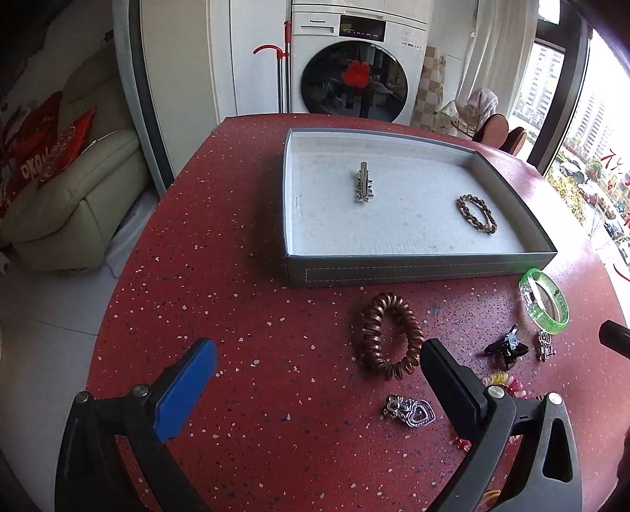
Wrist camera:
Of the two, the spot at pixel (456, 451) and the spot at pixel (148, 166), the one nearest the camera is the spot at pixel (456, 451).
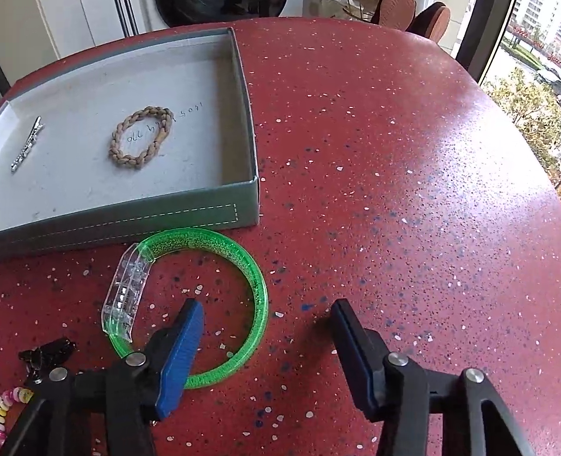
Of the two, the spot at pixel (141, 203) and the spot at pixel (252, 71), the one nearest the camera is the spot at pixel (141, 203).
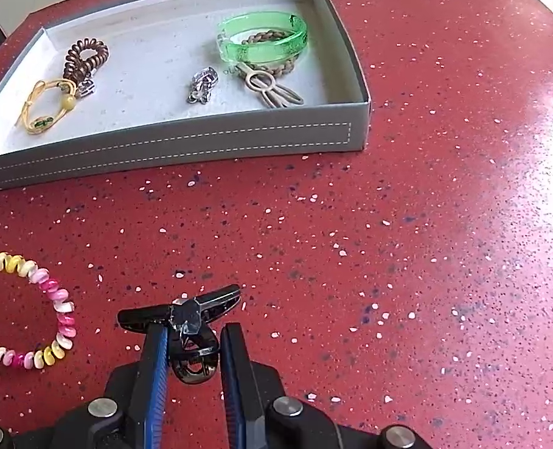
Of the two, the spot at pixel (378, 349) and the spot at pixel (198, 87), the one nearest the camera is the spot at pixel (378, 349).
